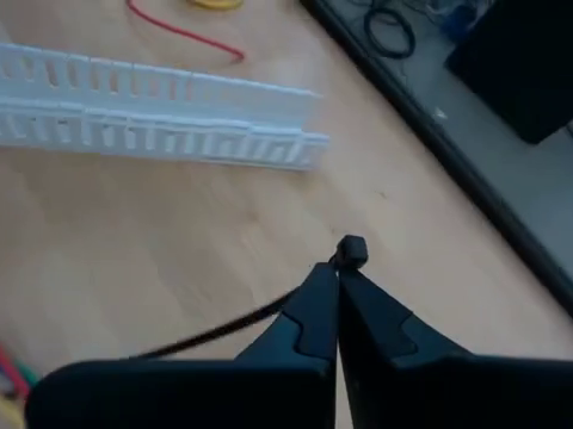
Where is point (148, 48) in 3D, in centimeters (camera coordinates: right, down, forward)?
(-12.7, -15.4, 35.7)

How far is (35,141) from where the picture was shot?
27.4 centimetres

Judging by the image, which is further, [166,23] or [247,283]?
[166,23]

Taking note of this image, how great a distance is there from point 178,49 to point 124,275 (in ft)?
0.736

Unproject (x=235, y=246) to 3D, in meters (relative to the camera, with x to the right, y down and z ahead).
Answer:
(-0.039, 0.024, 0.298)

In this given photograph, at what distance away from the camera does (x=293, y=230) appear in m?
0.318

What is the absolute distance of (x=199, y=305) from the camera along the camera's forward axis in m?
0.270

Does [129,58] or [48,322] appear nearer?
[48,322]

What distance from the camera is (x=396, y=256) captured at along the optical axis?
13.50 inches

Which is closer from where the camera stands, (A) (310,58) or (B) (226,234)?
(B) (226,234)

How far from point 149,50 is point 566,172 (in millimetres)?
2129

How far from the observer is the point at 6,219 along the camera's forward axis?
0.255 metres

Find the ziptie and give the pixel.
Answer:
(349, 250)

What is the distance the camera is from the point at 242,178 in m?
0.326

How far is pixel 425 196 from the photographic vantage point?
1.259 ft

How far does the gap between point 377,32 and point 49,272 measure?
2.004 m

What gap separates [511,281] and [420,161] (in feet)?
0.492

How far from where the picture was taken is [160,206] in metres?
0.293
